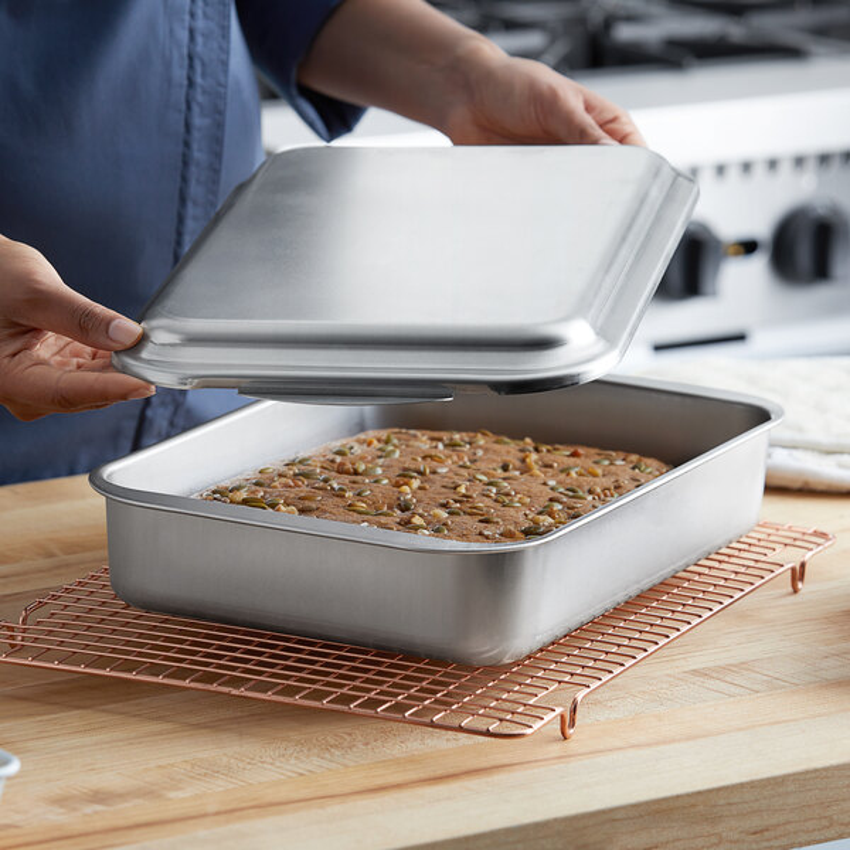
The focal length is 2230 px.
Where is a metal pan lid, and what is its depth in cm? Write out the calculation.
Pixel: (415, 274)
Edge pixels: (118, 354), (683, 227)
Span in the image = sqrt((683 - 118)**2 + (354 - 227)**2) = 579 px
True span ~ 31.8 cm
Depth = focal length * true span / span in the image = 2230 * 31.8 / 579 = 122.5 cm
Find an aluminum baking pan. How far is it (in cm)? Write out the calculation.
Pixel: (425, 567)
Edge pixels: (114, 556), (760, 488)
Span in the image = sqrt((760 - 114)**2 + (556 - 488)**2) = 650 px
True span ~ 35.2 cm
Depth = focal length * true span / span in the image = 2230 * 35.2 / 650 = 120.8 cm
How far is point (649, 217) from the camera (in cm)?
127.7
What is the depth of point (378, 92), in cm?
168.7
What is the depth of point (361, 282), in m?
1.217
